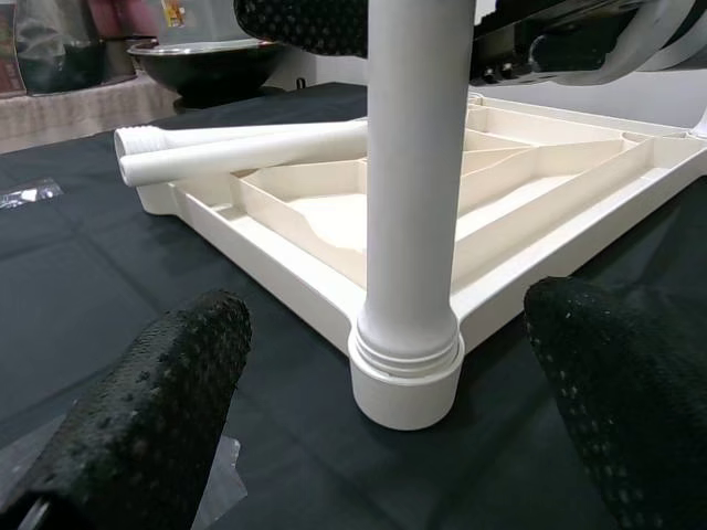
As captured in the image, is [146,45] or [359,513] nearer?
[359,513]

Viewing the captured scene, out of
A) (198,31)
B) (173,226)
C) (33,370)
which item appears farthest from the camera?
(198,31)

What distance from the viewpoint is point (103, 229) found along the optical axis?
1.166 ft

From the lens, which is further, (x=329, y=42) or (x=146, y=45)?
(x=146, y=45)

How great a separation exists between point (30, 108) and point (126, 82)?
0.201 m

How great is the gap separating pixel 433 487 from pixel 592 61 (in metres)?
0.148

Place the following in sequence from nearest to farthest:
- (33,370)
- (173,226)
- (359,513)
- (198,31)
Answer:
(359,513), (33,370), (173,226), (198,31)

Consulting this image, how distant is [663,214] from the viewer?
0.339 meters

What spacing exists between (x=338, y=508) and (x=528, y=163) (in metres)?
0.331

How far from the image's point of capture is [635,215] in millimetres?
313

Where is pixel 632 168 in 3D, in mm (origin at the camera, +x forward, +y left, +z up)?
(375, -234, 84)

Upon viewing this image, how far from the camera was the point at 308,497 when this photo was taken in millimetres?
156

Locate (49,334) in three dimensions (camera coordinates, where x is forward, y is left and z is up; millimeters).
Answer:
(244, 172, -38)

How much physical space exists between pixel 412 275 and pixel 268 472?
92mm

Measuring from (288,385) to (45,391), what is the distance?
116mm

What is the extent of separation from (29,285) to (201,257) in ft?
0.362

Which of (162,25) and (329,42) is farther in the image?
(162,25)

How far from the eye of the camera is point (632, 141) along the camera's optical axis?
39.4 centimetres

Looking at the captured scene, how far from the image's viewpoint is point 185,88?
863 mm

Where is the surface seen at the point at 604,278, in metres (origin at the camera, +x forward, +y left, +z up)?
(0.260, -0.145, -0.007)

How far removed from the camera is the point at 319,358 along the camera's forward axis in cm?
21.9

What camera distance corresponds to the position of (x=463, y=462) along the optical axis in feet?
0.546

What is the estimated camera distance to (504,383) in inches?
7.79
